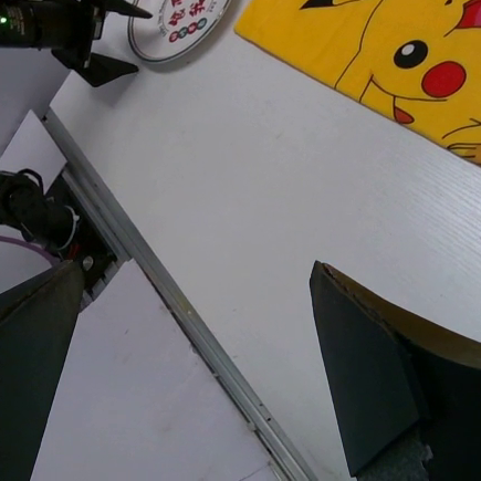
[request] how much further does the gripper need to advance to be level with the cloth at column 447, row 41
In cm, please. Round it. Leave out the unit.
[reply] 29
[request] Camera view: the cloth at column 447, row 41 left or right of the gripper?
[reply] right
